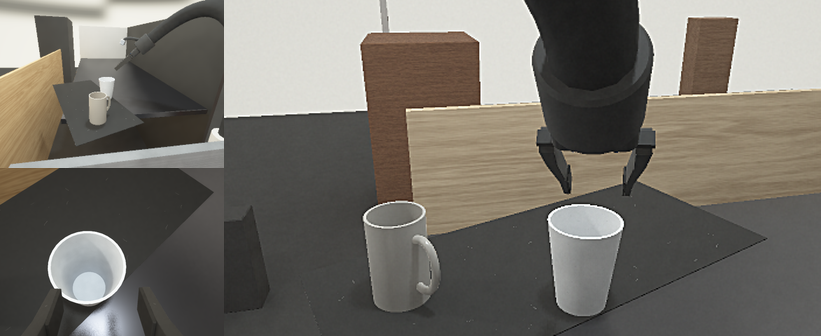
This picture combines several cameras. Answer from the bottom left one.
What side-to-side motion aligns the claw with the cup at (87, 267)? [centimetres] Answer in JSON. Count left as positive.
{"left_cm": 2.0}
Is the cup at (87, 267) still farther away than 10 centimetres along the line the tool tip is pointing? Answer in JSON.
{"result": true}
